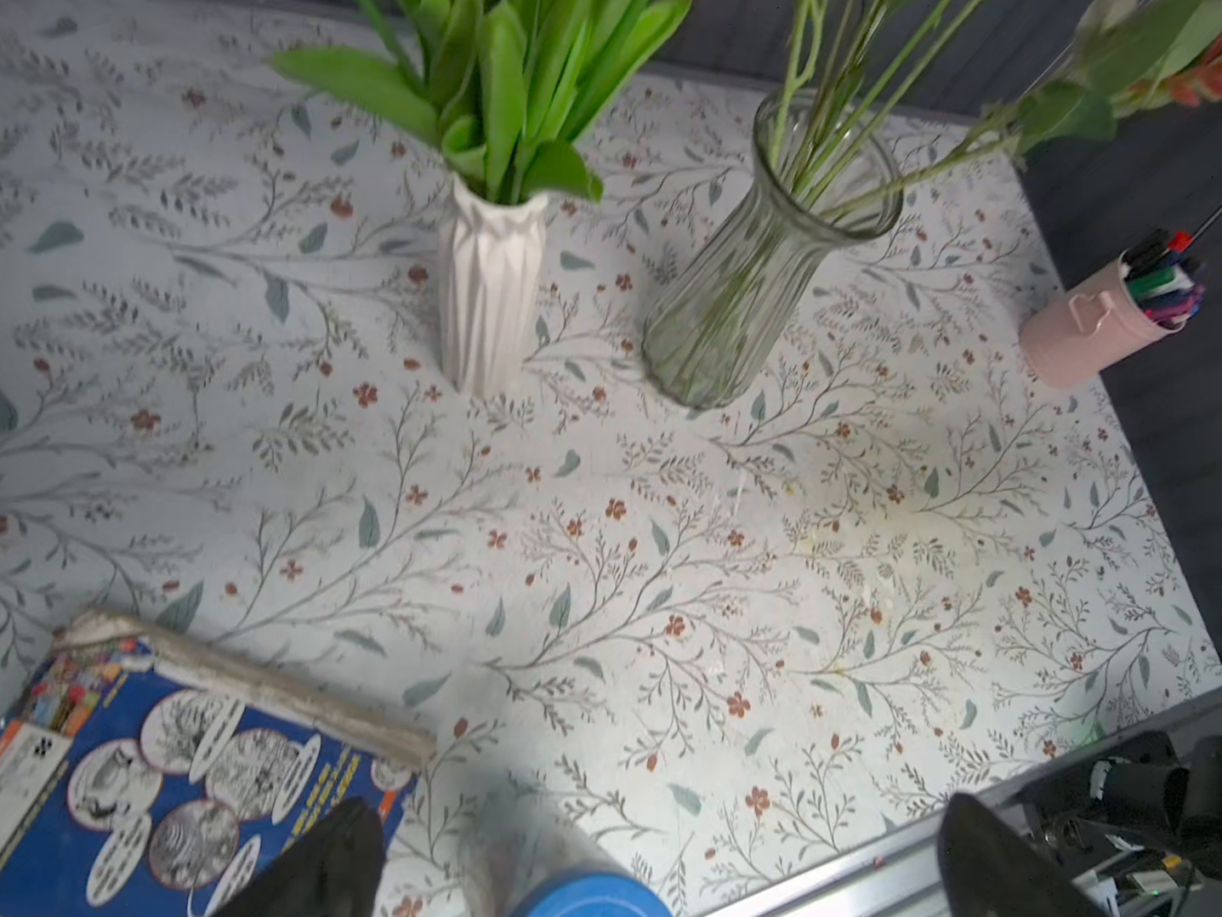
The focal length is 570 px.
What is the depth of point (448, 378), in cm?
42.4
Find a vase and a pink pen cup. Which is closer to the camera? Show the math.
Vase: pixel (493, 238), depth ≈ 29.6 cm
Pink pen cup: pixel (1094, 327), depth ≈ 59.6 cm
Compare the depths: 29.6 < 59.6
Closer: vase
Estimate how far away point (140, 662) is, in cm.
29.9
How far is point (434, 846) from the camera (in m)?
0.35
